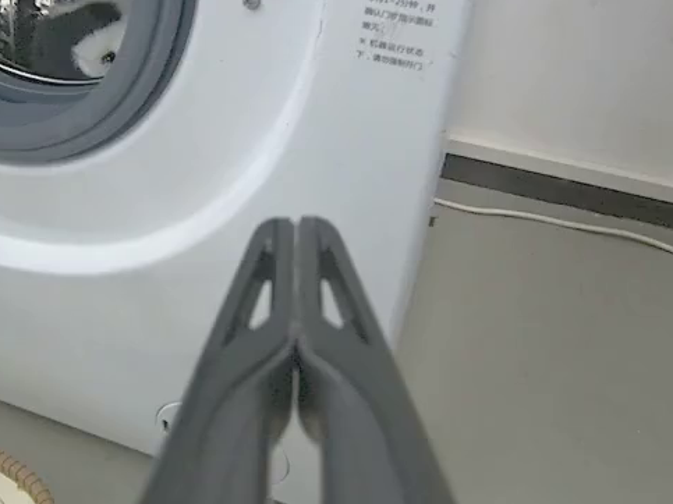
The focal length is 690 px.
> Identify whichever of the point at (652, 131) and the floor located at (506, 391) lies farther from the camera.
The point at (652, 131)
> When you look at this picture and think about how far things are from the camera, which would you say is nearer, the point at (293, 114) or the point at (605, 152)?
The point at (293, 114)
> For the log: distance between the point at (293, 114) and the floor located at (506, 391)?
About 492 millimetres
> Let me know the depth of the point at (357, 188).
About 341 millimetres
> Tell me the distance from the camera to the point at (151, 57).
About 345 millimetres
